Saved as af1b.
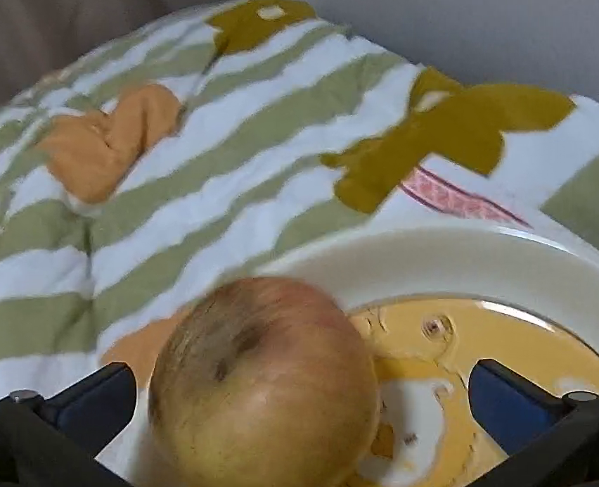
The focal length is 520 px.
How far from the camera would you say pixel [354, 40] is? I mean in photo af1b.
73.5cm from the camera.
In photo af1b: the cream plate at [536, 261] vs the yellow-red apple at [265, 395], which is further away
the cream plate
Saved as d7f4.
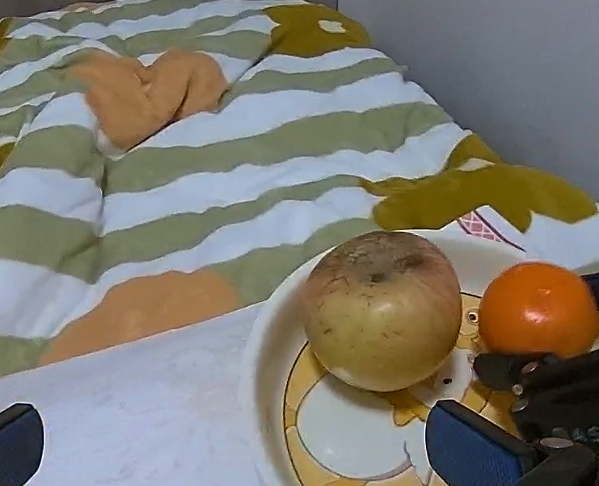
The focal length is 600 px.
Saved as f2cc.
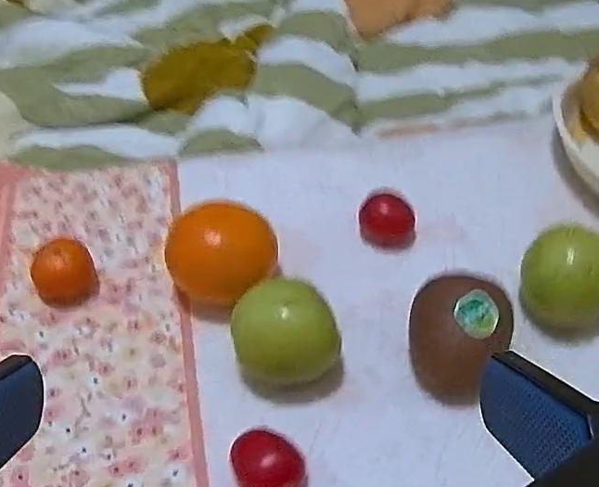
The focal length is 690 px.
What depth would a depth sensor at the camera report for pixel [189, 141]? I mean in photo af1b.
Around 68.1cm.
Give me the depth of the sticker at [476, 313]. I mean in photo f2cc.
32.1cm.
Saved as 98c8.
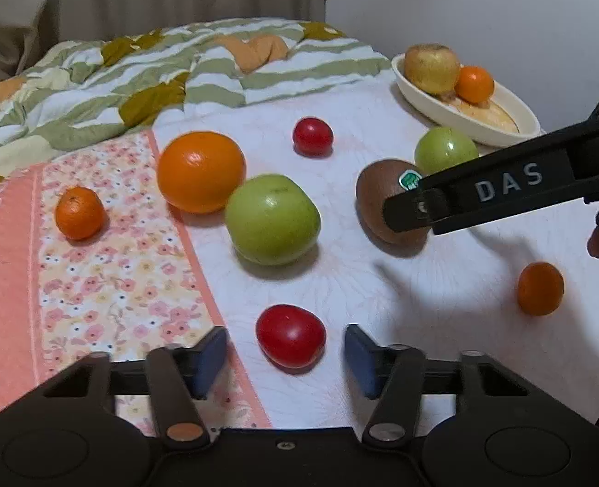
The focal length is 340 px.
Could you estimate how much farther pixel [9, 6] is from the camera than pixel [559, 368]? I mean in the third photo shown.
My estimate is 58.1cm.
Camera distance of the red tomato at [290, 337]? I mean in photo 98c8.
Looks like 15.4cm.
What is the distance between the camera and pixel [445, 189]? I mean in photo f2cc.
It's roughly 44.7cm from the lens.
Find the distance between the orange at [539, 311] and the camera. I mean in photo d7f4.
Its depth is about 25.1cm.
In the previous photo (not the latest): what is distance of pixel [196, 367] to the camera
Approximately 34.4cm.
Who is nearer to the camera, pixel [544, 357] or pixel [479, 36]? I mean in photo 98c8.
Closer: pixel [544, 357]
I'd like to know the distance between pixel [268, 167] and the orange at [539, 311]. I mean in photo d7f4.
Around 50.9cm.
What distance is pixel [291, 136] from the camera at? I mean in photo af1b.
It's about 62.3cm away.
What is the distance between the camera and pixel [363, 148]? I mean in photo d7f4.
Its depth is about 75.4cm.
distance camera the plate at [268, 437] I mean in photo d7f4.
Roughly 23.4cm from the viewpoint.
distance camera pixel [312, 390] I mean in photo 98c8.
I'd say 15.9cm.
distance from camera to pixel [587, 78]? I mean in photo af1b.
I'd say 61.3cm.
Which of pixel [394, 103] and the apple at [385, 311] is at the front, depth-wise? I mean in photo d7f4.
the apple at [385, 311]
